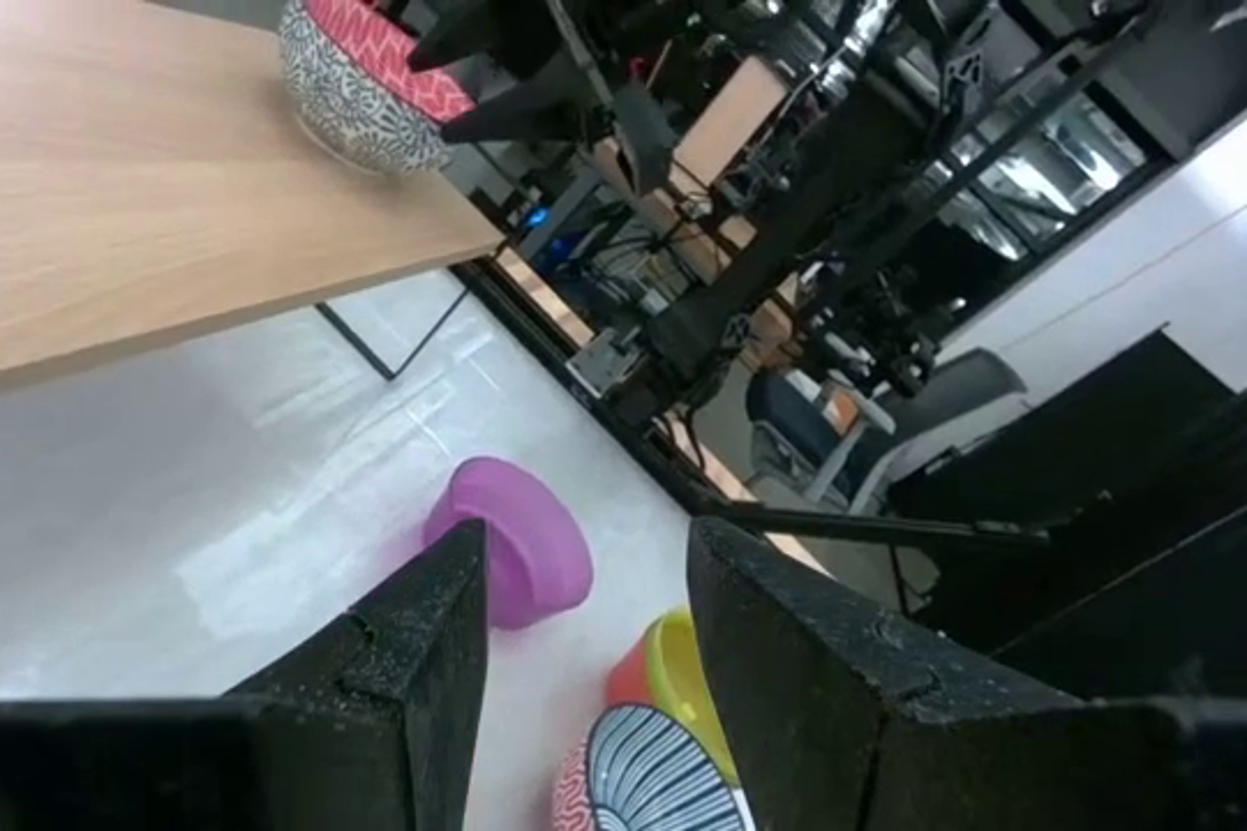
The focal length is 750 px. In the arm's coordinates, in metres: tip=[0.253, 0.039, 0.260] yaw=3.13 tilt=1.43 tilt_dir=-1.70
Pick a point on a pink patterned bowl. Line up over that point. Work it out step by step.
Pink patterned bowl: pixel (372, 105)
Where the gripper would land: below the picture
Offset right in the picture: about -0.079 m
Offset up in the picture: about 0.334 m
Picture right, in the arm's axes = (cos(yaw), sin(yaw)) = (cos(3.13), sin(3.13)) = (-1.000, 0.012)
Picture up, in the arm's axes = (-sin(yaw), cos(yaw)) = (-0.012, -1.000)
Move = offset right * picture right + offset up * picture up = -0.079 * (-1.000, 0.012) + 0.334 * (-0.012, -1.000) = (0.075, -0.335) m
New position = tip + move = (0.253, 0.039) + (0.075, -0.335) = (0.328, -0.296) m
Length of the move = sqrt(0.075^2 + (-0.335)^2) = 0.343 m
Lined up before the move (within 0.02 m)? 0.343 >= 0.02, so no
